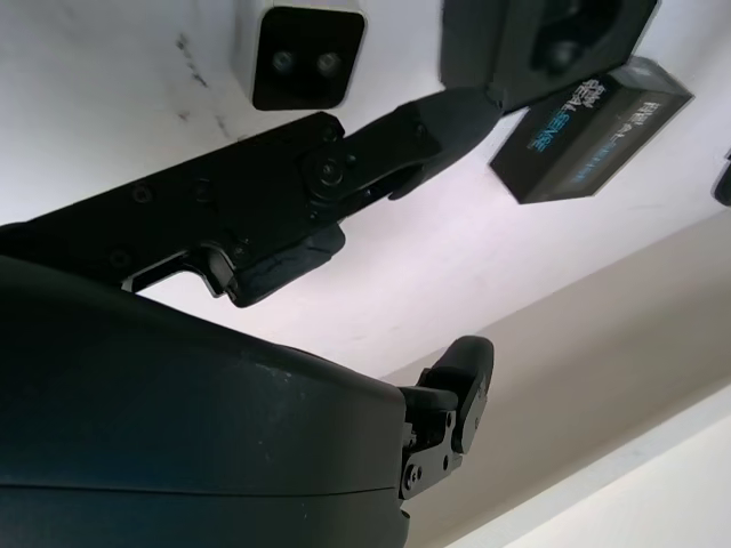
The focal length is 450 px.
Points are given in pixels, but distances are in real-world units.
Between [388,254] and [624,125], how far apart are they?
0.18 meters

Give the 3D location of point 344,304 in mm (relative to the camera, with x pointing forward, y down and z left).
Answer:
(414, 27, 29)

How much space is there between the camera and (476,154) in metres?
0.30

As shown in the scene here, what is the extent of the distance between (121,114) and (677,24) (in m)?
0.31

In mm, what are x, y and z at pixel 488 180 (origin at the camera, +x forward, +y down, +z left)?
(332, -70, -83)

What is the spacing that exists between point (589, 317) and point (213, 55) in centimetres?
86.2

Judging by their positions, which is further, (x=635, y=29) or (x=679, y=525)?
(x=679, y=525)

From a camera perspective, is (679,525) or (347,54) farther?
(679,525)

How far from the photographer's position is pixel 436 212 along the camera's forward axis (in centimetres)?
33.8

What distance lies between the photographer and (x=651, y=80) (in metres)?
0.26

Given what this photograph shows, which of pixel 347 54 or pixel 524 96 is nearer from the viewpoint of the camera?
pixel 347 54

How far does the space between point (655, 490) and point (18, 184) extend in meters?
0.93

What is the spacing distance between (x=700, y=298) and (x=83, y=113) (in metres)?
1.08

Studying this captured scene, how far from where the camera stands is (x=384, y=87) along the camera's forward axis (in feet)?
0.69

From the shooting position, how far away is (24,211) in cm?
18.3

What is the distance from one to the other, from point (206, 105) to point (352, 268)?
19.7cm

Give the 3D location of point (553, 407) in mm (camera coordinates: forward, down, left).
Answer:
(815, 240, -324)

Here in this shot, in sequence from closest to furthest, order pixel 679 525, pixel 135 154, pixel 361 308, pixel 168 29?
1. pixel 168 29
2. pixel 135 154
3. pixel 361 308
4. pixel 679 525

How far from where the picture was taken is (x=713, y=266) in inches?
35.35

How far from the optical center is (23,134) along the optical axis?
158 mm

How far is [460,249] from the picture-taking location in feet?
1.38

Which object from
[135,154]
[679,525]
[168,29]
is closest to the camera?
[168,29]

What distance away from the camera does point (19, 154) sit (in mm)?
163
